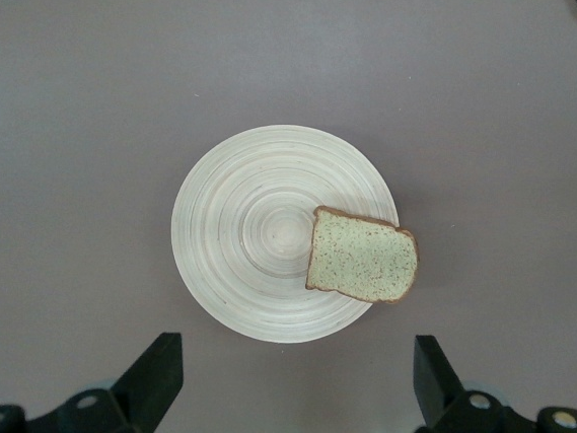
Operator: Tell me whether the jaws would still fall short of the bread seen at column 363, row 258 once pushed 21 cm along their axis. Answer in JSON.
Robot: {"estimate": true}
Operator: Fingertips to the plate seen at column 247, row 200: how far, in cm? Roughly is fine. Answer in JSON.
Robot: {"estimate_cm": 38}
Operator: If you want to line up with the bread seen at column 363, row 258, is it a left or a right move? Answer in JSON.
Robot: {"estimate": "right"}
